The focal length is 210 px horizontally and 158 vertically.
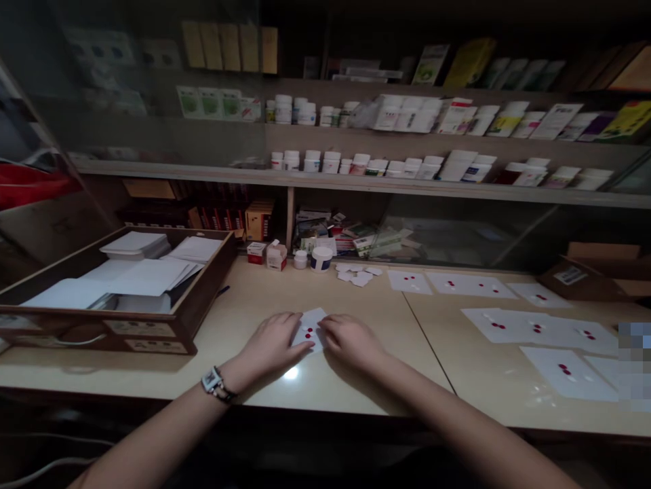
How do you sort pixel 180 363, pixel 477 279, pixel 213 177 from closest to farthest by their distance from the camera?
pixel 180 363 → pixel 213 177 → pixel 477 279

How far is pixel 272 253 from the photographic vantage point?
1.776 ft

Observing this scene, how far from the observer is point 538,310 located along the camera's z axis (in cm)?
59.9

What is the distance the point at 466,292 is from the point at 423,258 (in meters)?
0.159

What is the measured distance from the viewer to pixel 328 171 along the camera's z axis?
491mm

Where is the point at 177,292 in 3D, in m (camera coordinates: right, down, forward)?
(-0.282, 0.120, 0.375)

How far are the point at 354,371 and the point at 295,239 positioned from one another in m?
0.473

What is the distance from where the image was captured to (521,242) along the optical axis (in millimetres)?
770

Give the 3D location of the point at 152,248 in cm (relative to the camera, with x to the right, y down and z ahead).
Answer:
(-42.7, 1.4, 47.8)

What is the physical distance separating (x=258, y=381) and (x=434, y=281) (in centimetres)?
52.3

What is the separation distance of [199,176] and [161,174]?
0.086m

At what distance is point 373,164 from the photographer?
0.483 m

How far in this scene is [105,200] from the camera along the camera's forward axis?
0.495 meters

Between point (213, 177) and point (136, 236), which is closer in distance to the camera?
point (213, 177)

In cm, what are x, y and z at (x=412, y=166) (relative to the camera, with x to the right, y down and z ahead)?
(18.8, -23.1, 50.7)

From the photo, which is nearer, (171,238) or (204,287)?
(204,287)

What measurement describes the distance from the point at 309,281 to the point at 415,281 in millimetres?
290

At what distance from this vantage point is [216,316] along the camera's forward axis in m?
0.427

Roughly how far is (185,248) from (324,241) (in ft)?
1.272

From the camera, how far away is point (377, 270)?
635mm

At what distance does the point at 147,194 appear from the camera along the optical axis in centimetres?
56.2

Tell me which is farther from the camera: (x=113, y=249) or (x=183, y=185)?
(x=183, y=185)

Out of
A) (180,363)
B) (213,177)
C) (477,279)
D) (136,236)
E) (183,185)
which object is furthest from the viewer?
(477,279)
